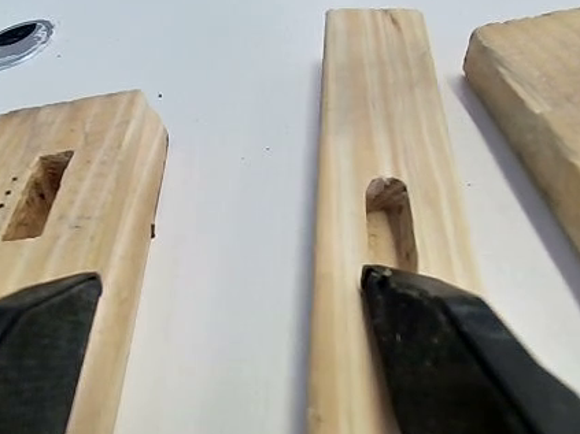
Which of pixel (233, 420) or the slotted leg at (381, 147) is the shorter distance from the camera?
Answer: pixel (233, 420)
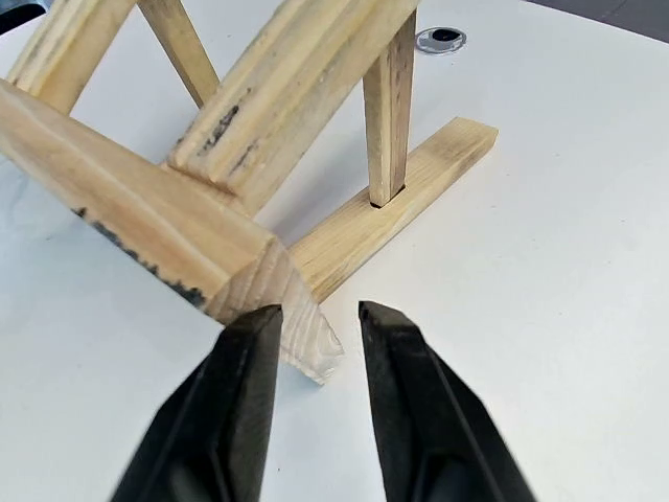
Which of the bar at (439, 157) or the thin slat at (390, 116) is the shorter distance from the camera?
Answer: thin slat
